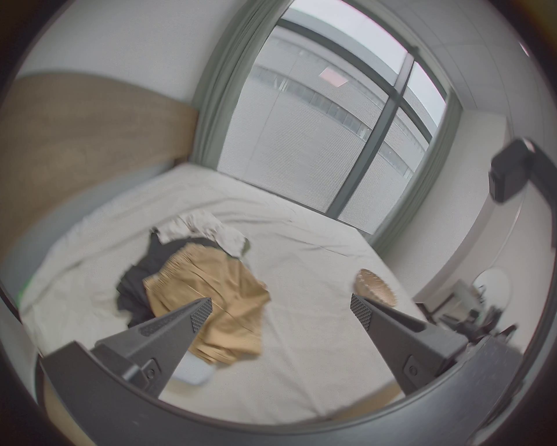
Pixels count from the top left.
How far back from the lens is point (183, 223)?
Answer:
47.9 centimeters.
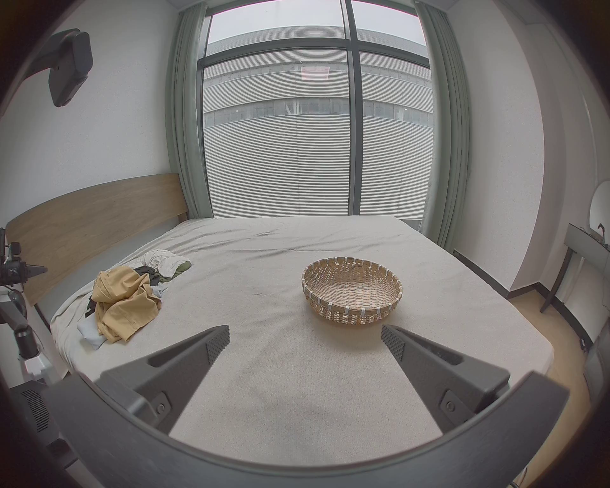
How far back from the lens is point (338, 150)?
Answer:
130.8 centimeters.
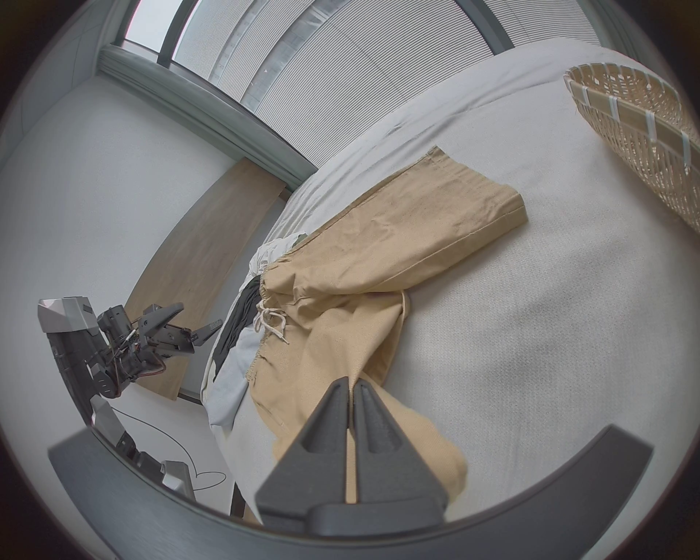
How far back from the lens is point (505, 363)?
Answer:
9.7 centimeters.
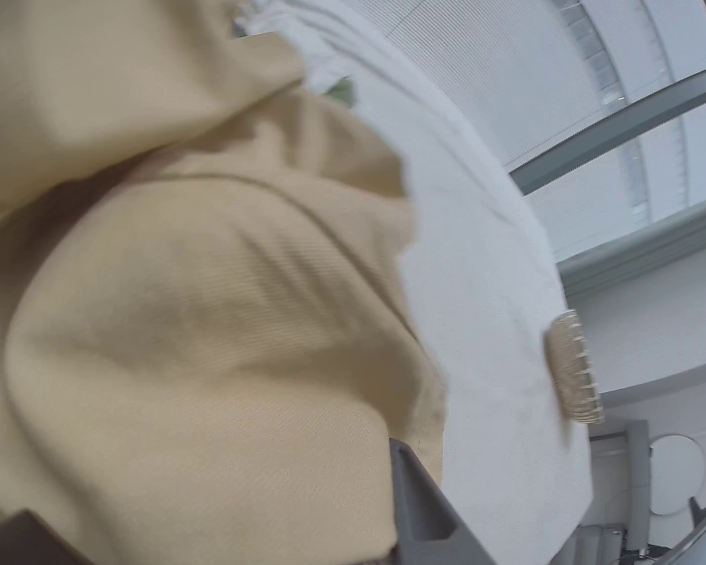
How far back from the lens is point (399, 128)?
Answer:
35.9 centimeters.
